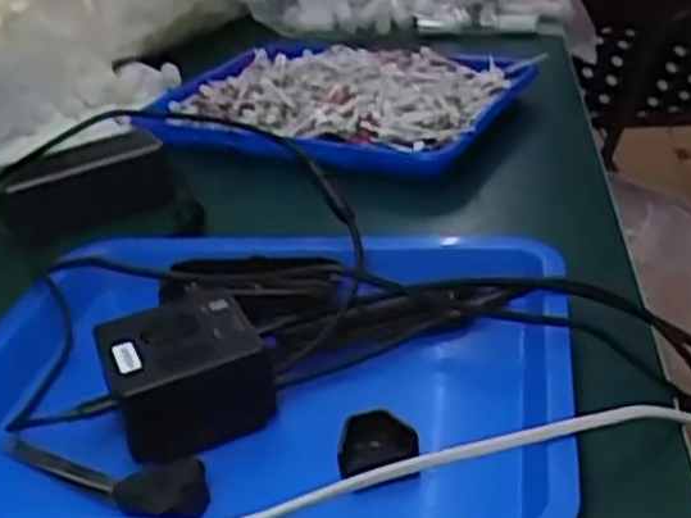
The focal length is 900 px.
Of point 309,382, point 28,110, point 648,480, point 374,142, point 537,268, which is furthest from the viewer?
point 28,110

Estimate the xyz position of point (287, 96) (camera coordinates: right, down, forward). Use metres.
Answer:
(-0.050, -0.141, 0.787)

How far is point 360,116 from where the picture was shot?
0.757 m

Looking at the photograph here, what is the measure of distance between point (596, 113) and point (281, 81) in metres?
1.262

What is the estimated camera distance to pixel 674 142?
274.7 cm

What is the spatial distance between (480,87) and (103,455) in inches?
20.64

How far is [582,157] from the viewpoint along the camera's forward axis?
100.3cm

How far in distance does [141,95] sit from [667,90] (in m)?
1.301

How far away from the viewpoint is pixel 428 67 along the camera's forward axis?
0.868 m

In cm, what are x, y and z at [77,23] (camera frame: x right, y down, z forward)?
(-27.3, -24.0, 93.1)

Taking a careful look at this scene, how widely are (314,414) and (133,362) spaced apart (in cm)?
10.3

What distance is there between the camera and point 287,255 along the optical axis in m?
0.574

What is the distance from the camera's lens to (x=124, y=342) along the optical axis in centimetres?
46.4

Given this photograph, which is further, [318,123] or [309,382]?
[318,123]

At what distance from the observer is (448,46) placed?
1.048 metres

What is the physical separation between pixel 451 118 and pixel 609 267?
13.56 inches

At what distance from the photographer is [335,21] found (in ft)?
3.377

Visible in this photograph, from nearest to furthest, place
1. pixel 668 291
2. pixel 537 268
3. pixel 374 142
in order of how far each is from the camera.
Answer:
1. pixel 537 268
2. pixel 374 142
3. pixel 668 291

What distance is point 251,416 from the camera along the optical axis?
0.472 meters

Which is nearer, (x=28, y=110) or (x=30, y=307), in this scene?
(x=30, y=307)

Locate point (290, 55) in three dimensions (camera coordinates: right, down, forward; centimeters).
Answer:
(-5.2, -19.3, 85.9)

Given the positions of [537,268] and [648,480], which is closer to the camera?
[648,480]

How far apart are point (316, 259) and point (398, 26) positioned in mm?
569
